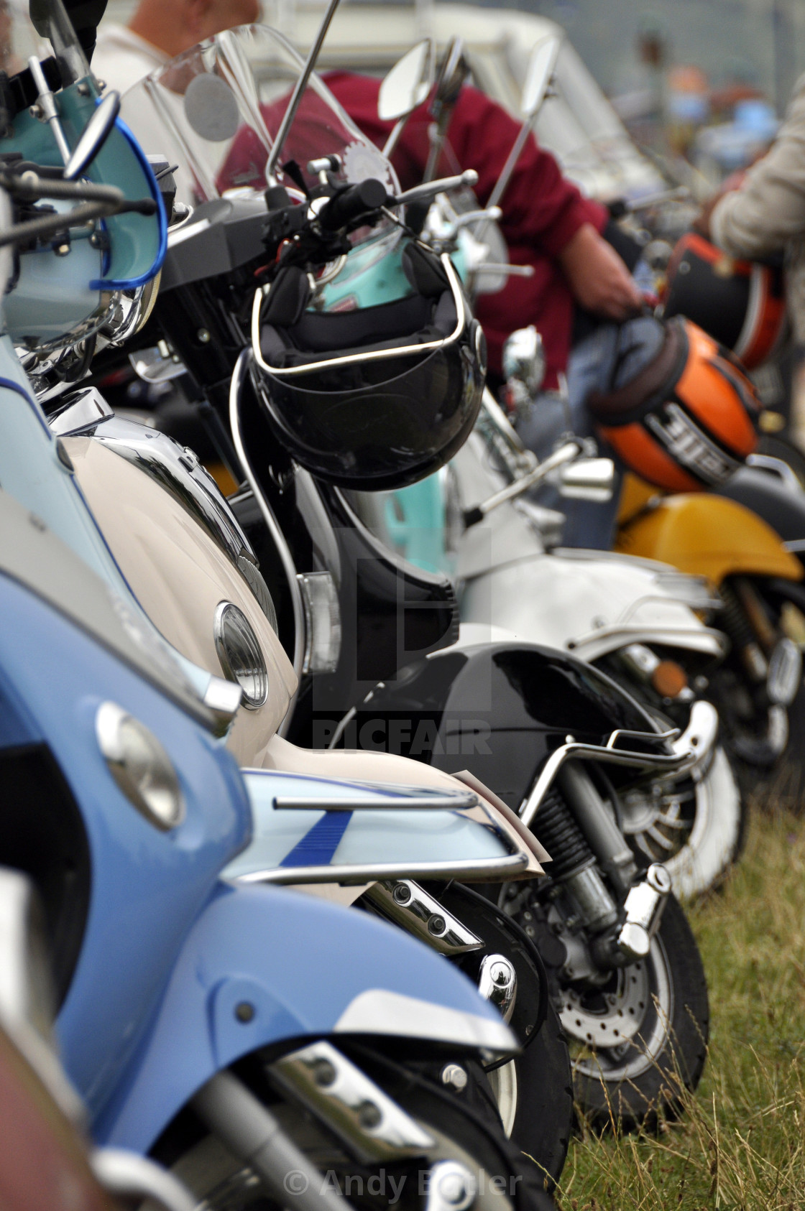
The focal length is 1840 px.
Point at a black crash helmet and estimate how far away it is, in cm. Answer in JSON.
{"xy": [371, 373], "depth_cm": 215.4}
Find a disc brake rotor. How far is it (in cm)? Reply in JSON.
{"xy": [621, 1020], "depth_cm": 230.7}
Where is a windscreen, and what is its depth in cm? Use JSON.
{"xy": [244, 118], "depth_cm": 238.7}
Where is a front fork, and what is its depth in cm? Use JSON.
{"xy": [596, 882], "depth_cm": 222.9}
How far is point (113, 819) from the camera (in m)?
1.54
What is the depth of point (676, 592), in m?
2.93
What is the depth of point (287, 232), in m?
2.20
